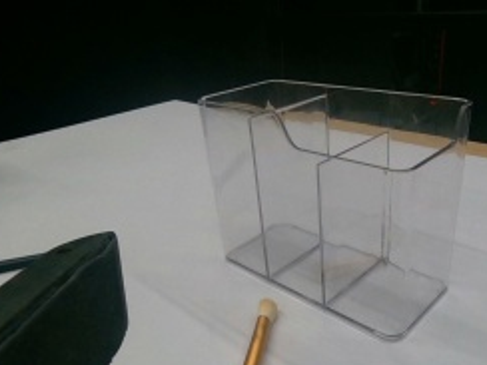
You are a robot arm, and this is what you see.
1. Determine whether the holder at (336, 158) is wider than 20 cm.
No.
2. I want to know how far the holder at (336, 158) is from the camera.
It's 17.9 cm away.
